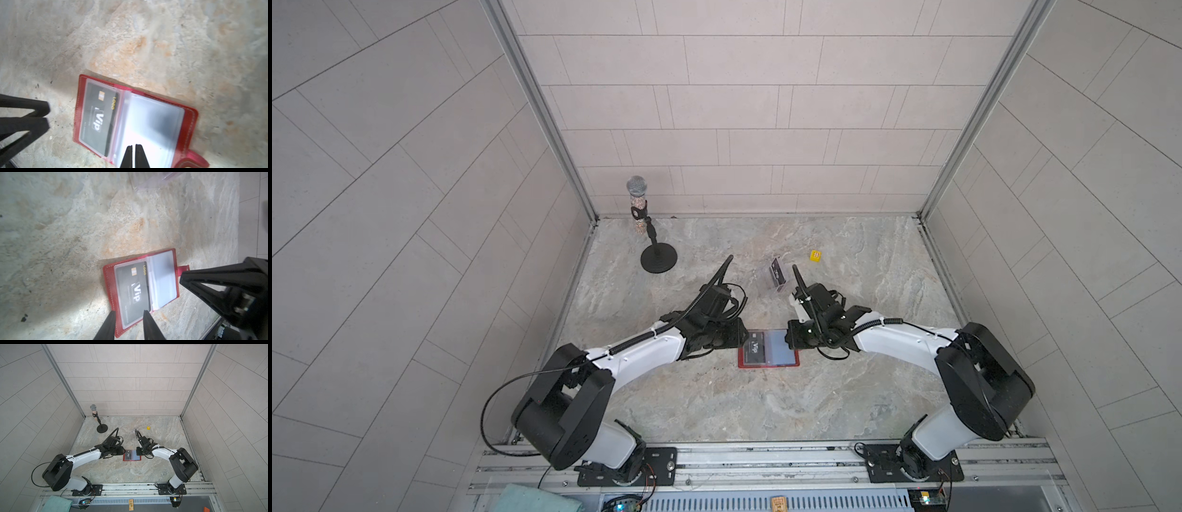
1. Find the distance between point (120, 112) and the camera.
5.7 inches.
2. Find the distance between point (97, 26) and the camera.
6.4 inches.
3. quick q: point (158, 12) farther from cam than point (53, 96)? Yes or no?
No.
4. Which of point (123, 39) and point (232, 92) is at the front, depth-wise?
Point (232, 92).
5. Need depth of point (126, 74) from the camera.
5.7 inches.
